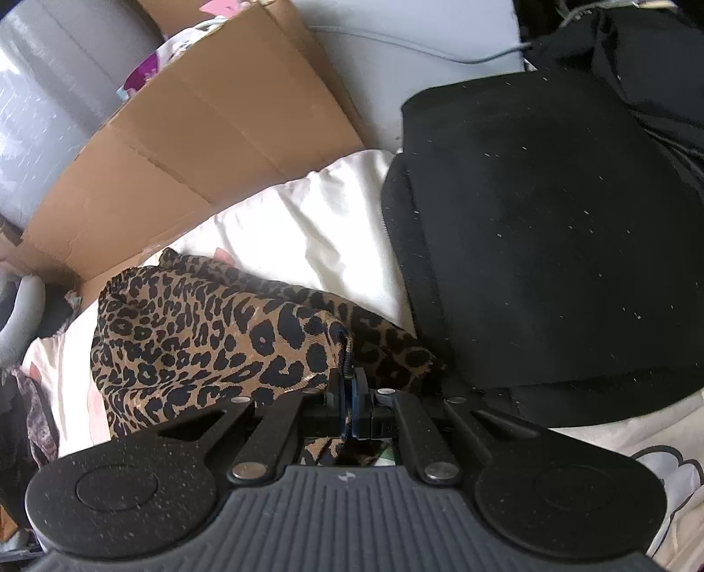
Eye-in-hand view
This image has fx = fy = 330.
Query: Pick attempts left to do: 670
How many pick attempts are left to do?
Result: 670 pick attempts
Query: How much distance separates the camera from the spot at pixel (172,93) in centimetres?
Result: 24.3 cm
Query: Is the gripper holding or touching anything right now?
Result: Its closed fingertips are over the leopard-print fabric and seem to be touching or pinching it.
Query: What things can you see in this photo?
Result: Leopard-print fabric, cardboard box, black padded item, white cloth, gray cable
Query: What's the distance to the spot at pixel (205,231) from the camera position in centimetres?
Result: 39.7 cm
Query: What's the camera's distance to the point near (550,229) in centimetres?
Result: 18.5 cm
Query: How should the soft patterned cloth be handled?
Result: Pinch a fold gently and lift slowly
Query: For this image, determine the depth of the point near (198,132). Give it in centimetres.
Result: 30.6 cm
